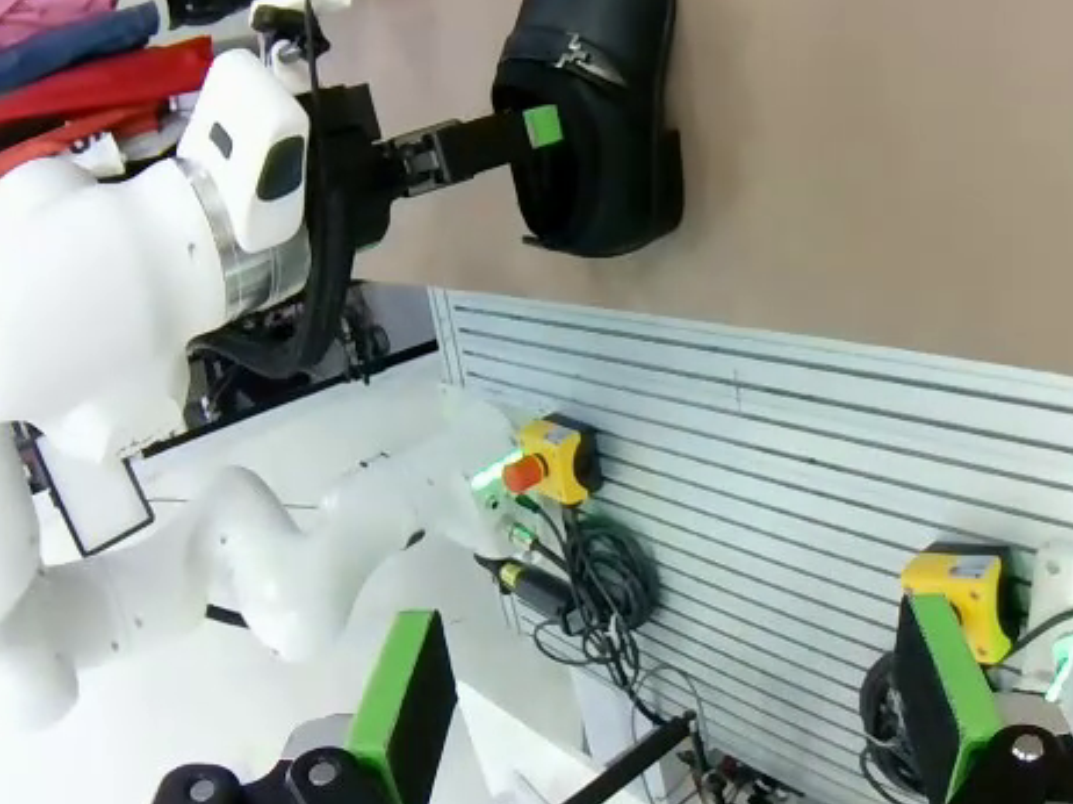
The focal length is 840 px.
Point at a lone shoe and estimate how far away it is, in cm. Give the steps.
Location: (588, 40)
Endpoints: (502, 51), (672, 44)
Size in the image = sqrt((672 - 502)^2 + (51 - 44)^2) = 170 px
Actual size: about 10.4 cm
Distance = focal length * actual size / size in the image = 840 * 10.4 / 170 = 51.4 cm
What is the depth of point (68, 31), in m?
1.485
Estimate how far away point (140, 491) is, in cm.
101.6
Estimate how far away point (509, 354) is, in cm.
101.3
